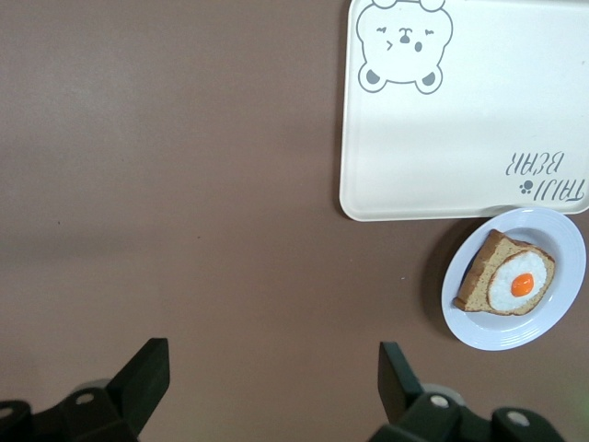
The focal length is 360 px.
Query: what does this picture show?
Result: A robot gripper's view of a brown table with a white bear-print tray and a plate of egg on toast.
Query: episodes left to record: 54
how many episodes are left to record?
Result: 54 episodes
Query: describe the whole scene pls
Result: A brown tabletop is seen from above, with a white tray with a bear drawing at the top right and a round white plate just below it. The plate holds a slice of bread with a fried egg on it. Two black gripper fingers reach in from the bottom edge, and the left side of the table is mostly empty.
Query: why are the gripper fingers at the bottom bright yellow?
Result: They aren't, they're black.
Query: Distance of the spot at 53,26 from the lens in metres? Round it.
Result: 0.35
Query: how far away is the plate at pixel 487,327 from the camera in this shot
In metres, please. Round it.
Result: 0.52
